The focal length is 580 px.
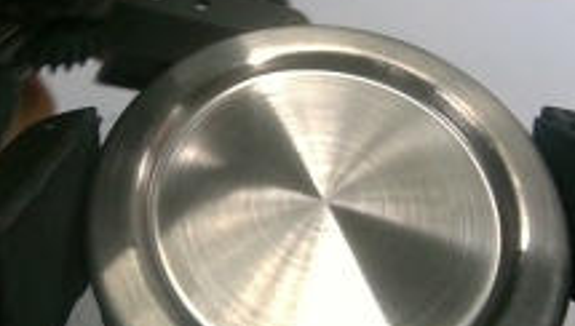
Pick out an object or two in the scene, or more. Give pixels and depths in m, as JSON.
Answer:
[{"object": "metal lid", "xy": [324, 231], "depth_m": 0.078}]

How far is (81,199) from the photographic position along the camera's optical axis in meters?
0.080

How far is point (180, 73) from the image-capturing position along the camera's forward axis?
3.42 inches

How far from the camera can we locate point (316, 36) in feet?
0.298

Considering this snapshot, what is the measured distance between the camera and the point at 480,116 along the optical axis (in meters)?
0.086

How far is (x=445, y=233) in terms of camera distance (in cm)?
7.8

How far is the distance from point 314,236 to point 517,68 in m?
0.264

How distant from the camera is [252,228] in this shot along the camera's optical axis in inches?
3.08

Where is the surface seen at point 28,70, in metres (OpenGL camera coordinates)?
(-0.051, 0.018, -0.111)

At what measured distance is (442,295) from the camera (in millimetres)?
75

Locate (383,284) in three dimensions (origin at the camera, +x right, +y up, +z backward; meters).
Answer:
(0.012, -0.015, -0.075)

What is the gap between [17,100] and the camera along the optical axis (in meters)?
0.109

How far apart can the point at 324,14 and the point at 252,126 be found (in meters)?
0.256

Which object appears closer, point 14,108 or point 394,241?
point 394,241

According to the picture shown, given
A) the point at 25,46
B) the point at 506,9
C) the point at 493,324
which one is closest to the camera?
the point at 493,324

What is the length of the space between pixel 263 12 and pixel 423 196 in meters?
0.069

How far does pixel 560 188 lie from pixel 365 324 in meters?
0.036

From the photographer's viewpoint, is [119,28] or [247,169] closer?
[247,169]
